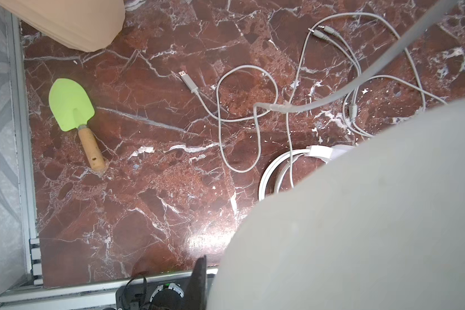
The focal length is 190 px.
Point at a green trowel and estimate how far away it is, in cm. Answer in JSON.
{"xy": [72, 107], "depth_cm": 36.8}
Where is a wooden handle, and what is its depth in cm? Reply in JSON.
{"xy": [98, 166], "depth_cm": 34.4}
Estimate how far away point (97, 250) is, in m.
0.377
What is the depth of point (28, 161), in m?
0.389
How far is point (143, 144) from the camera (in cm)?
38.4
